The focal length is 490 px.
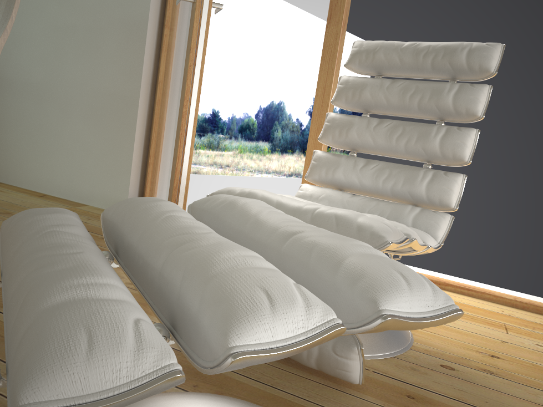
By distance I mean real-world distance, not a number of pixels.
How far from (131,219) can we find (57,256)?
209mm

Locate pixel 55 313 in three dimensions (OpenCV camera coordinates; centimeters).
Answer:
(-18, 9, 42)

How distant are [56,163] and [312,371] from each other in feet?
7.39

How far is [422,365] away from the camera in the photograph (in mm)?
1345

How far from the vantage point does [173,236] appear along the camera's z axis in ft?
2.08

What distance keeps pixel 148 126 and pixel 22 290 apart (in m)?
2.32

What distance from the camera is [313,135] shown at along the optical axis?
2.34m

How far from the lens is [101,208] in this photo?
2.75 meters

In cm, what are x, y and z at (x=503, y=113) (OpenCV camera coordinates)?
(95, -37, 201)

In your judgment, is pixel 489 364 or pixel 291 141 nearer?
pixel 489 364

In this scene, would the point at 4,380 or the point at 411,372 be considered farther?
the point at 411,372

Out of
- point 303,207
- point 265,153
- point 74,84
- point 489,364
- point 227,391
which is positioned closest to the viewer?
point 227,391

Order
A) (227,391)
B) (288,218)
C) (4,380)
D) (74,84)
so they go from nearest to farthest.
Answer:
(4,380) < (288,218) < (227,391) < (74,84)

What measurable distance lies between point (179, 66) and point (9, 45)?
1.56 meters

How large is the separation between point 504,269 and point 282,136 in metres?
21.9

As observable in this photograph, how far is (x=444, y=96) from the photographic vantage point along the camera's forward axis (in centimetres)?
164

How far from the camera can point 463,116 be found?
1629mm

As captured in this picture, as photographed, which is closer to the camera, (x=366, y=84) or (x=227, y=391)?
(x=227, y=391)

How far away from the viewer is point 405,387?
3.95ft

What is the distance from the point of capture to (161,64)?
2607 millimetres

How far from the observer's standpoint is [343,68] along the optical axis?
228 cm

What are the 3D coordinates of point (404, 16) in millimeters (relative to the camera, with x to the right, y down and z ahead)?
(584, -822, 2148)

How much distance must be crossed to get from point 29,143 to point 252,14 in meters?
19.1
